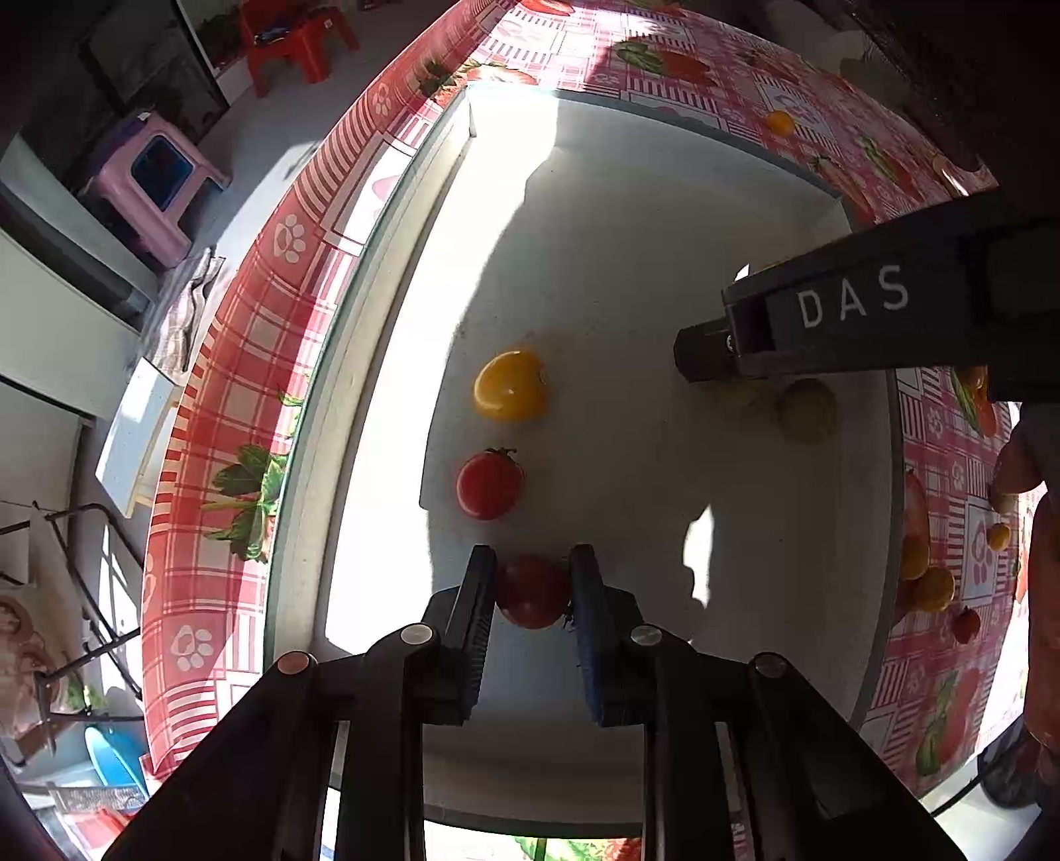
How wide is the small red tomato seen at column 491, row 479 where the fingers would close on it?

My estimate is 21 mm.

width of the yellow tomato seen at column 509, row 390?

Around 22 mm across.

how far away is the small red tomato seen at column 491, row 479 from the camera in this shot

119 mm from the camera.

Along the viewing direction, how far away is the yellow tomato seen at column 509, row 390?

That's 121 mm.

